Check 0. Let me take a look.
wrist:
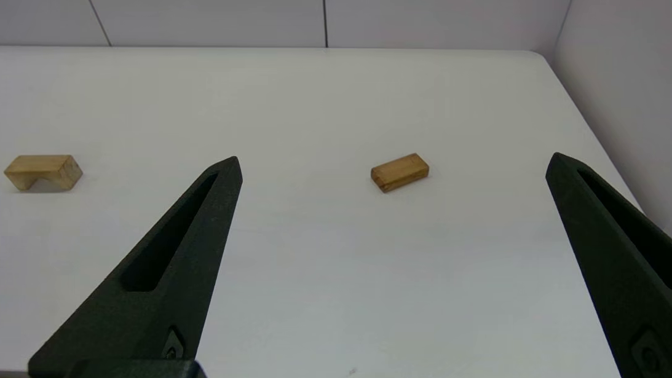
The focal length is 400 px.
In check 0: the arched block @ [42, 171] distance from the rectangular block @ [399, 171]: 15.1 inches
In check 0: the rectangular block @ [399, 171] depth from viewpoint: 17.2 inches
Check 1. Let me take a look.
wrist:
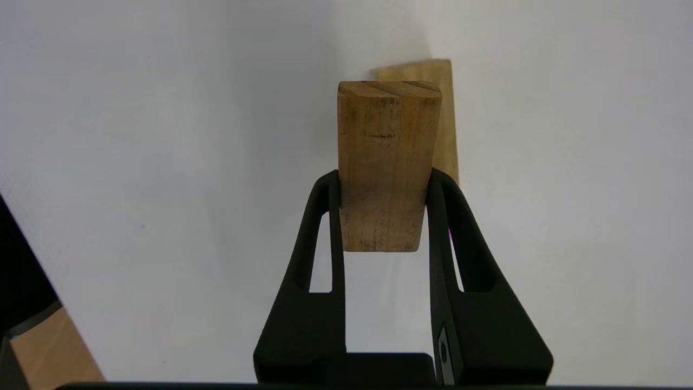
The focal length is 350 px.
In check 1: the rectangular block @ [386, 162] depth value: 4.7 inches
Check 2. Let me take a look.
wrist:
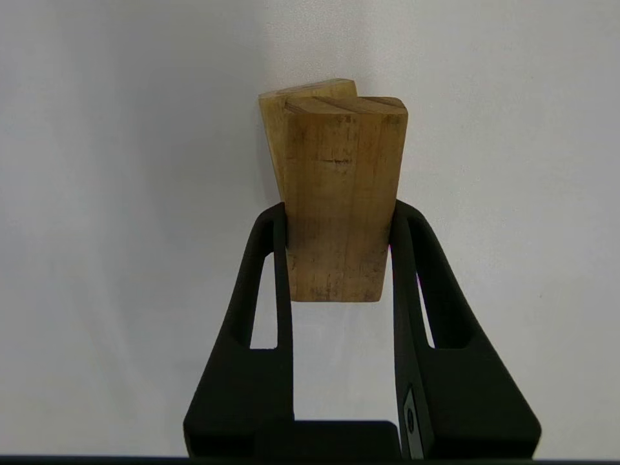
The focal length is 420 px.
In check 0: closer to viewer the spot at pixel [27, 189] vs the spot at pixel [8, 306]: The spot at pixel [8, 306]
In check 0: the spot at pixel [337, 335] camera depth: 12.6 inches
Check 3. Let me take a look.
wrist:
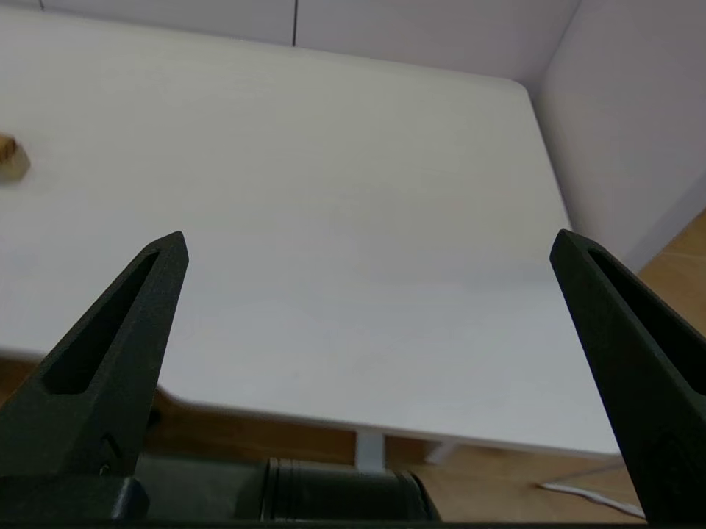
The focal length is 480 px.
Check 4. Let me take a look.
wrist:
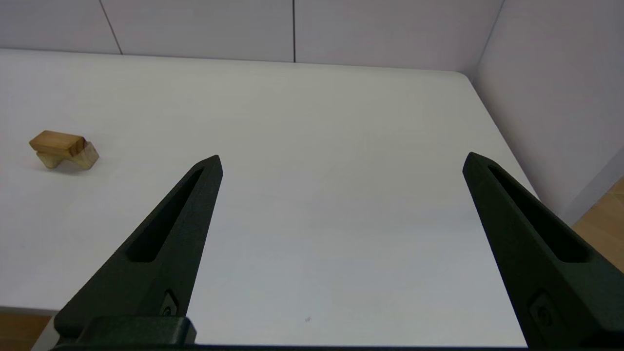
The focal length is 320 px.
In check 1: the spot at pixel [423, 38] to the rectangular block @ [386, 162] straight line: 4.6 inches
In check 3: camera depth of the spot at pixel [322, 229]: 21.0 inches
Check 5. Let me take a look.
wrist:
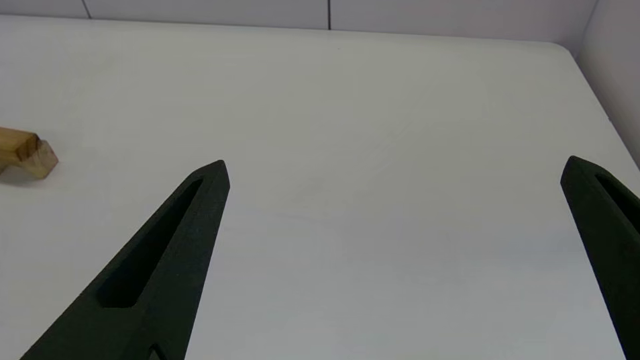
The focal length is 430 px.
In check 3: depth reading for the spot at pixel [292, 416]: 15.6 inches
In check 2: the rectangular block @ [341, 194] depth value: 4.6 inches
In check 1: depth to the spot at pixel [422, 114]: 4.4 inches
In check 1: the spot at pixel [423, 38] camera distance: 7.9 inches
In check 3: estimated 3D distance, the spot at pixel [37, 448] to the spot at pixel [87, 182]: 21.1 inches
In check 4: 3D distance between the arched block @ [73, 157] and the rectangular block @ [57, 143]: 1.1 inches
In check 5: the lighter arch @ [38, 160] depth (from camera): 18.0 inches
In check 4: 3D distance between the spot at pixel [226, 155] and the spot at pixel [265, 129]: 3.4 inches
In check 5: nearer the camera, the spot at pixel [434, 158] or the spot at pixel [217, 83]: The spot at pixel [434, 158]
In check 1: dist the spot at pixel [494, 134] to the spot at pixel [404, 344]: 6.8 inches
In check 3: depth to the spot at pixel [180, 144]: 23.1 inches
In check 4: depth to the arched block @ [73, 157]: 16.6 inches
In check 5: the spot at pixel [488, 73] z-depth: 24.1 inches
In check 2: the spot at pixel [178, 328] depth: 8.7 inches
